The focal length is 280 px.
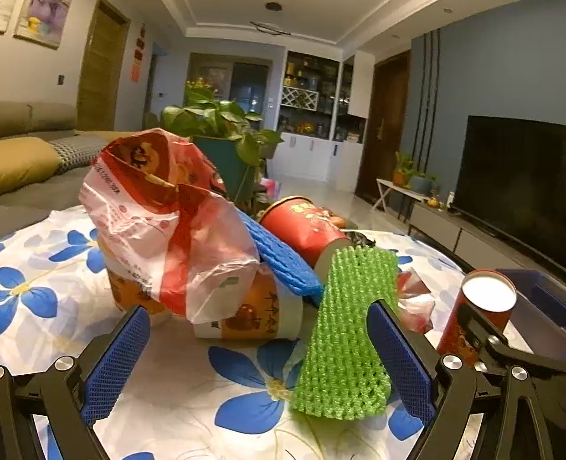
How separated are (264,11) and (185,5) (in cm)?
114.5

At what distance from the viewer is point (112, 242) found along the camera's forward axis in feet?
0.447

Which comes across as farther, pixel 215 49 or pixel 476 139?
pixel 215 49

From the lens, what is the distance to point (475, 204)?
1772mm

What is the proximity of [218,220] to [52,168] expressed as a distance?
63.92 inches

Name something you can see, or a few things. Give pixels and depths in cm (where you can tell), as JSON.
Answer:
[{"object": "orange printed cup", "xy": [257, 314], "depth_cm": 19.5}, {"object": "bin", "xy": [545, 300]}]

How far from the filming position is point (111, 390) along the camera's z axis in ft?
0.212

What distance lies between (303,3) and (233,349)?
3.944 m

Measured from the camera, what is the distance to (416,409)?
6.5cm

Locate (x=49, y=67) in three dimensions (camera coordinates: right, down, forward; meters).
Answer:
(-1.782, -1.291, 1.298)

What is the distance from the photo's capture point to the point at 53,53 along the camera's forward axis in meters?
1.264

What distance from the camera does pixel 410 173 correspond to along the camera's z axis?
2525 millimetres

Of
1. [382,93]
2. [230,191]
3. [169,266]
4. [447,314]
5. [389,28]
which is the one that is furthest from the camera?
[382,93]

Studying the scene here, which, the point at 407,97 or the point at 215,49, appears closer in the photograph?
the point at 407,97

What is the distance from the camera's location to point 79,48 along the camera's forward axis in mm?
1584

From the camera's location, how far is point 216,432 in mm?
129

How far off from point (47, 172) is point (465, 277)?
1744mm

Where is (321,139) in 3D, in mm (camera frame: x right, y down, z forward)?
(699, -1577, 4677)
